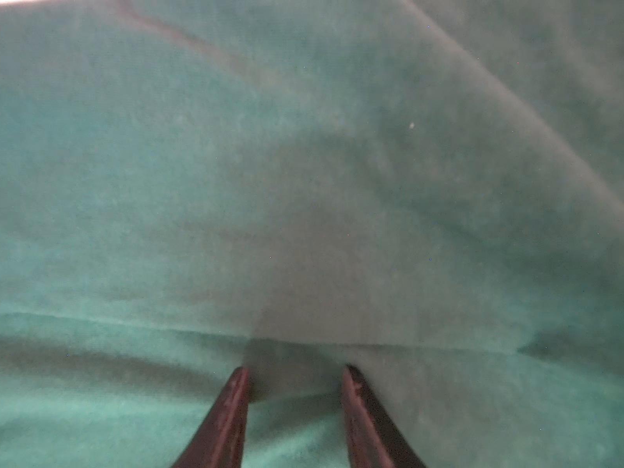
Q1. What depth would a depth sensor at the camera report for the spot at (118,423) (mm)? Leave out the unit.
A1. 92

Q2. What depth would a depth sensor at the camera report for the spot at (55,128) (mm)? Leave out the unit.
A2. 92

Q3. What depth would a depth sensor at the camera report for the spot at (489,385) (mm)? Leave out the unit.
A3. 93

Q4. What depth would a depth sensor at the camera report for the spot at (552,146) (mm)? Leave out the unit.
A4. 93

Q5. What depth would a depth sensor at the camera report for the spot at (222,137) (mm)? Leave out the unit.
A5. 93

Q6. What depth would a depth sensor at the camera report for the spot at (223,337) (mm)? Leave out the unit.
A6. 92

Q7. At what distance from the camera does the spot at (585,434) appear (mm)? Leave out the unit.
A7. 94

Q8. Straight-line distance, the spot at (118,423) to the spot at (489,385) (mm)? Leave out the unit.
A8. 132

